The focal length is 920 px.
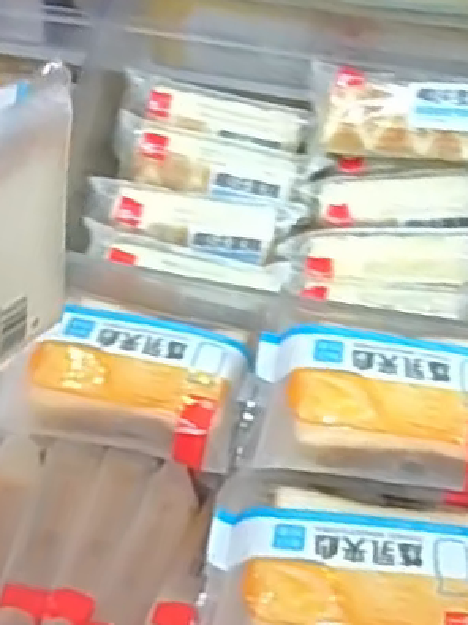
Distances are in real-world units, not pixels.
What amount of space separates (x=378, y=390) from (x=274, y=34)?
277mm

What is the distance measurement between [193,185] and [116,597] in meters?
0.291

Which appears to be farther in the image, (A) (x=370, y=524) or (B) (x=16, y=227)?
(A) (x=370, y=524)

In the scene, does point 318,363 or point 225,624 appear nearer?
point 225,624

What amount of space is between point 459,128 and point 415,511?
25.5cm

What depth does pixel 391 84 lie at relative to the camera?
1.935ft

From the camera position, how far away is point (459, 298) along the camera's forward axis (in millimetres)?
562

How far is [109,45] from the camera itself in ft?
2.192

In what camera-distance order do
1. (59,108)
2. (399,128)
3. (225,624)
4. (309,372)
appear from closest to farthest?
(59,108) < (225,624) < (309,372) < (399,128)

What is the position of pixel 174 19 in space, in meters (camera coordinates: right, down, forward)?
(-0.040, -0.196, 0.609)

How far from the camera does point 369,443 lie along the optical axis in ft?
1.445

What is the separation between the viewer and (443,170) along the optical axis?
0.609m

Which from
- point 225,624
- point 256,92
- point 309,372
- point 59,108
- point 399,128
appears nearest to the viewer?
point 59,108

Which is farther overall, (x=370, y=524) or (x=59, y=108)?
(x=370, y=524)

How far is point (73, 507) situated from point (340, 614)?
5.93 inches

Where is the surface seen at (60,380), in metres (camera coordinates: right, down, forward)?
(-0.090, 0.035, 0.482)

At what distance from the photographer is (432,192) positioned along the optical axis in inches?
23.94

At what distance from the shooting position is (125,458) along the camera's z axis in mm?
500

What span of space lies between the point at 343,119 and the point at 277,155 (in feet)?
0.183

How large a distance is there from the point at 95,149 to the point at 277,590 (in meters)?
0.348

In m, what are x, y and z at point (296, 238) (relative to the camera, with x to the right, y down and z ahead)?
(0.042, -0.050, 0.610)

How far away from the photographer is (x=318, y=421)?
0.447 metres

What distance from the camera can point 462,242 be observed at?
22.52 inches
